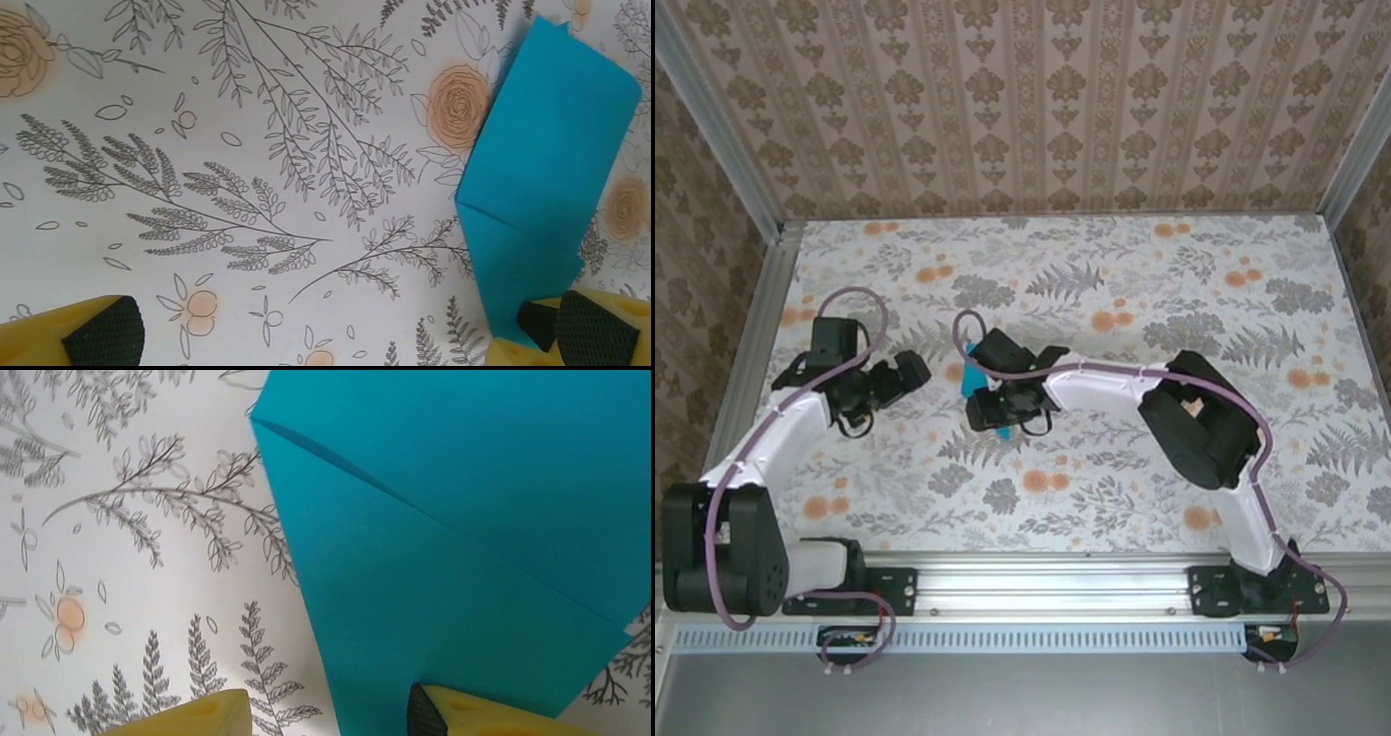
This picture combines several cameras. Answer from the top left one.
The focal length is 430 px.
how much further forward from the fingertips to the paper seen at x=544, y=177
Close to 0.129 metres.
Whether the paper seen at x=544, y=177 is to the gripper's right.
yes
